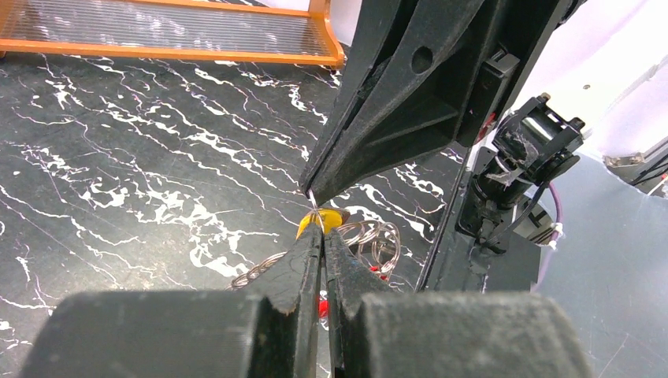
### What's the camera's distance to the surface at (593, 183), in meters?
0.587 m

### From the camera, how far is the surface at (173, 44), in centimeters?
54.0 cm

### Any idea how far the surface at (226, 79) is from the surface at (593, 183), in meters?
0.644 m

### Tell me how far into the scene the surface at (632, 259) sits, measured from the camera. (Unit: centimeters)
48.6 cm

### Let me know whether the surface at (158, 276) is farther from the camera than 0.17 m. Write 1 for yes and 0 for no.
1

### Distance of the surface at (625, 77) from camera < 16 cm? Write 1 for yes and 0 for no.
0

